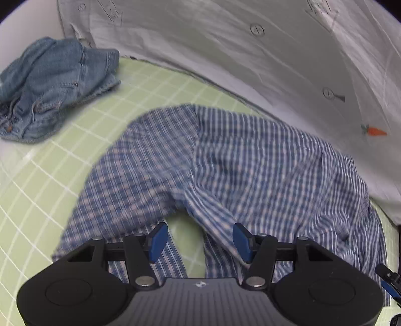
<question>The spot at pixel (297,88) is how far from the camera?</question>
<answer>approx. 324 millimetres</answer>
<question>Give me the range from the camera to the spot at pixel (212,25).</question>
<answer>approx. 281 millimetres</answer>
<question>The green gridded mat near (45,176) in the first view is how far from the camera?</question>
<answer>approx. 205 millimetres</answer>
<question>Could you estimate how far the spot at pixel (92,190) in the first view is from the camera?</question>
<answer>approx. 195 millimetres</answer>
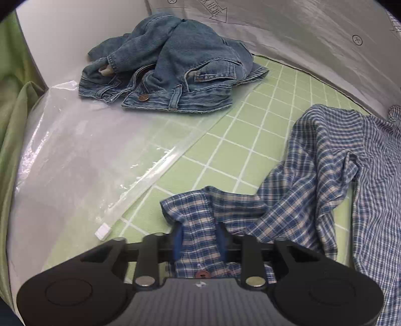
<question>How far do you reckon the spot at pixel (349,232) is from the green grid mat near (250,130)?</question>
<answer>approx. 190 millimetres</answer>
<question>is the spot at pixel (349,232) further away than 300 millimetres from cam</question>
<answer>no</answer>
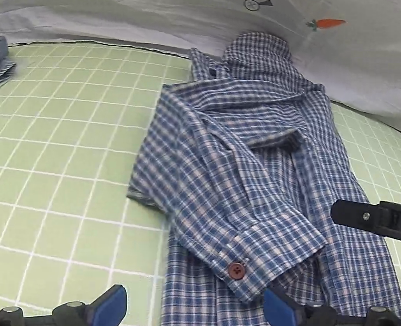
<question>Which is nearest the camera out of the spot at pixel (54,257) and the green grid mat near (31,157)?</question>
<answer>the spot at pixel (54,257)</answer>
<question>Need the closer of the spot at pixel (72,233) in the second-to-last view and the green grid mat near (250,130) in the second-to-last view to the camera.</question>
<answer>the spot at pixel (72,233) in the second-to-last view</answer>
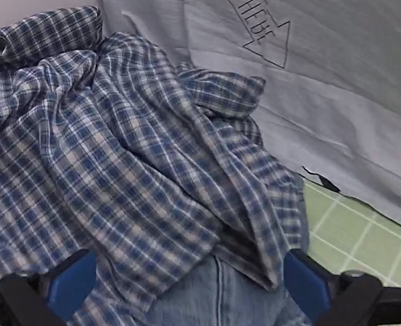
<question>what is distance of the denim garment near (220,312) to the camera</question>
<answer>approx. 213 millimetres</answer>
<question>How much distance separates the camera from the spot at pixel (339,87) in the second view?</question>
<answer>approx. 340 millimetres</answer>
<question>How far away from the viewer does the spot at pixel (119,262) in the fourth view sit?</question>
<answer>approx. 191 millimetres</answer>
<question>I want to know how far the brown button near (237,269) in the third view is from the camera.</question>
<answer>approx. 209 millimetres</answer>
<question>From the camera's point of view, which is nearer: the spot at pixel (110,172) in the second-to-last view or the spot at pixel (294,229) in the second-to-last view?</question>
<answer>the spot at pixel (294,229) in the second-to-last view</answer>
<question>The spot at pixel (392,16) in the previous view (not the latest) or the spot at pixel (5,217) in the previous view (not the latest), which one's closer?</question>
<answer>the spot at pixel (5,217) in the previous view (not the latest)</answer>
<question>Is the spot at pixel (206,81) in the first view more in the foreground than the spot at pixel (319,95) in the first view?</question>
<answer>no</answer>
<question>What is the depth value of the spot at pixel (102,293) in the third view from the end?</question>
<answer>approx. 49 millimetres</answer>
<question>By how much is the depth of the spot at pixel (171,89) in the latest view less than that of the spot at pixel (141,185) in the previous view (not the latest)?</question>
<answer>55 millimetres</answer>
